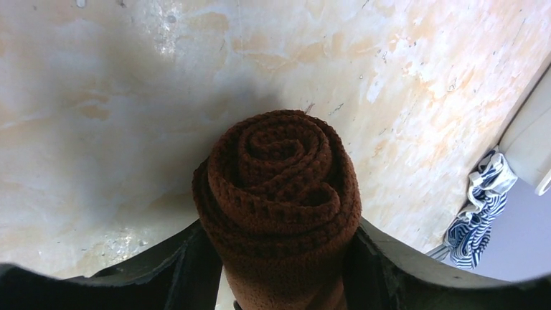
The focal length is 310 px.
Input: How far the fingers are from the brown plush towel at pixel (275, 186)? Report lengths in centimeters. Answer in JSON.
Output: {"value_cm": 5}
